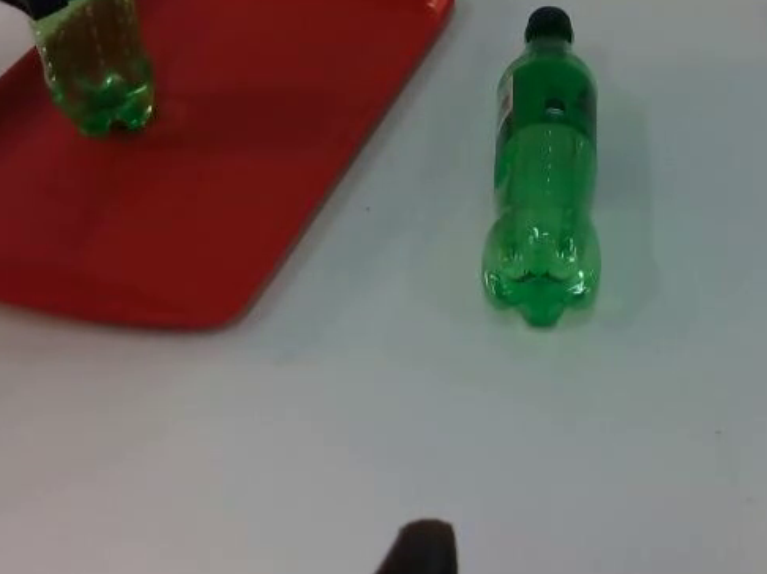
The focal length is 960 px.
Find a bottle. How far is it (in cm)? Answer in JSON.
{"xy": [540, 256], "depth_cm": 47.5}
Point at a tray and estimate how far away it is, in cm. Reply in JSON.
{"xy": [288, 33], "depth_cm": 68.9}
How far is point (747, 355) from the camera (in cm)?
48.7
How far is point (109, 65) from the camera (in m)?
0.59
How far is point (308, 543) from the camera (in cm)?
43.1
